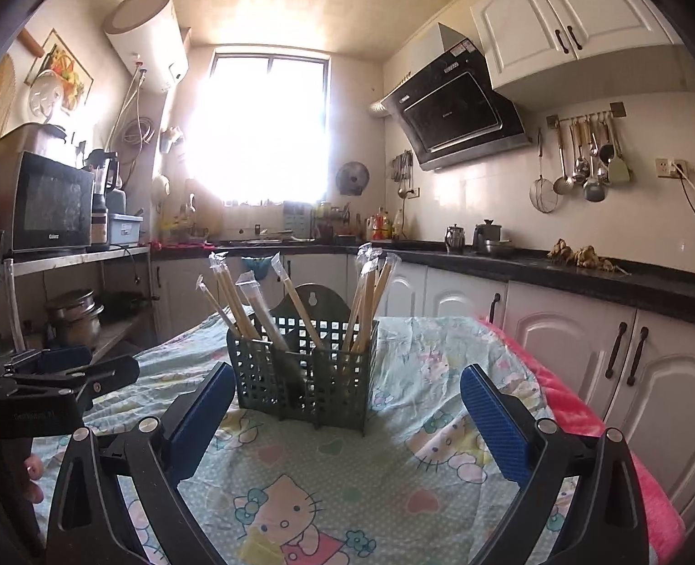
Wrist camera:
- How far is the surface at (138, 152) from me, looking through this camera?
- Roughly 1342 mm.
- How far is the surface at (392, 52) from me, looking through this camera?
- Roughly 2038 mm.
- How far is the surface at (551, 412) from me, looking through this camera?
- Roughly 280 mm.
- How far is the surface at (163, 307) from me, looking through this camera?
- Roughly 1440 mm.
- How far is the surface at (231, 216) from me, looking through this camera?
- Roughly 2055 mm.
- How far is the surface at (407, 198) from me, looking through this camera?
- Roughly 2131 mm.
